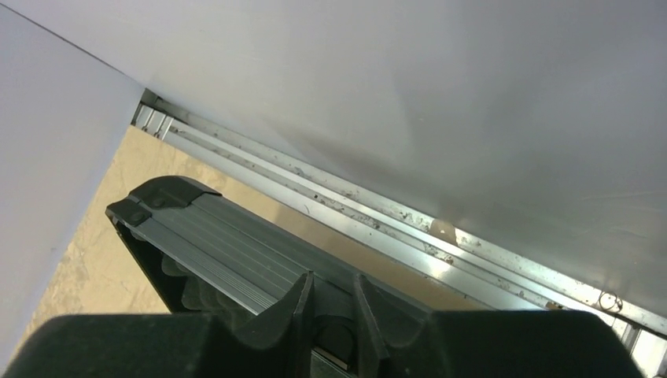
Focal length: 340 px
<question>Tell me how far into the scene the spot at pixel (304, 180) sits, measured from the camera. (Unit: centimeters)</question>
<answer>~42.2 cm</answer>
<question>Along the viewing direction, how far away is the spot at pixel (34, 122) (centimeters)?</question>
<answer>~42.6 cm</answer>
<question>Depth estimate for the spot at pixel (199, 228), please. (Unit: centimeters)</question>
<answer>~18.0 cm</answer>
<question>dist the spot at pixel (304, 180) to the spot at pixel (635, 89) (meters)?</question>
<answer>~0.356 m</answer>
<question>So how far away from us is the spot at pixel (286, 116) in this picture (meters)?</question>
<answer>~0.274 m</answer>
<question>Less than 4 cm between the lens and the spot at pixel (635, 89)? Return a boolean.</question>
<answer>False</answer>
